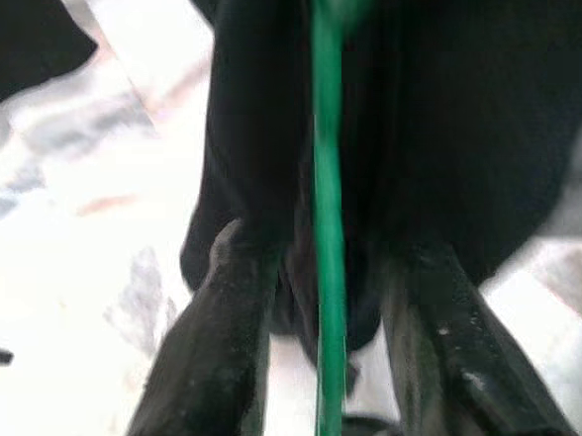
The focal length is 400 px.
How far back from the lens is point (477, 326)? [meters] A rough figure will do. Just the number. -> 0.06
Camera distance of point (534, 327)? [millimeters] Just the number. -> 749
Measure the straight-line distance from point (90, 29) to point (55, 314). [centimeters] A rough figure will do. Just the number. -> 72
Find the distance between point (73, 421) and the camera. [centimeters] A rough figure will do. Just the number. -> 73
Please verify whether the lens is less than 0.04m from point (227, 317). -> No
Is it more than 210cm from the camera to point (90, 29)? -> No
